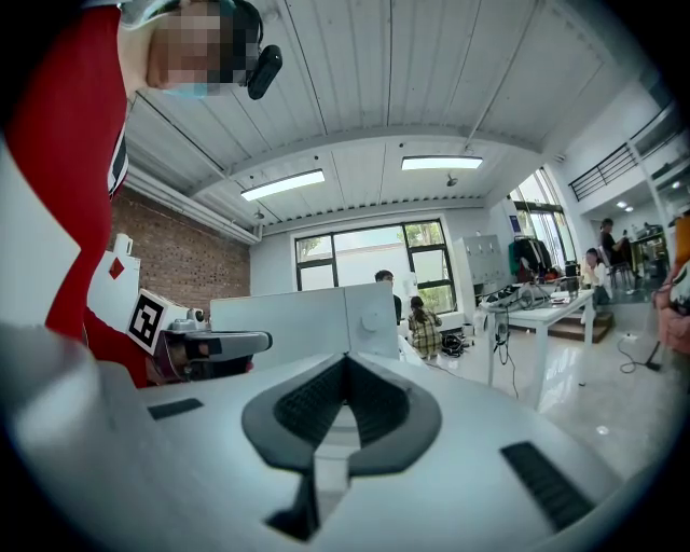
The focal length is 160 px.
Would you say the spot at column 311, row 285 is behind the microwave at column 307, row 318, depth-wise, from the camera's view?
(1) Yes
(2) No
(1)
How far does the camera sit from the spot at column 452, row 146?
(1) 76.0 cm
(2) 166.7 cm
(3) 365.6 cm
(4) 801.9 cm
(2)
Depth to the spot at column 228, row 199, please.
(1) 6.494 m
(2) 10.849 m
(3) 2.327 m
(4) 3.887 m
(3)
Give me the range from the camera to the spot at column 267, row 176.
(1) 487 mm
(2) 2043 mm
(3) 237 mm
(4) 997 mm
(2)
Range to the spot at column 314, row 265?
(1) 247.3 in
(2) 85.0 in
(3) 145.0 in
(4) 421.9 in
(3)
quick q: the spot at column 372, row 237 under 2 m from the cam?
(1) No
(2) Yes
(1)
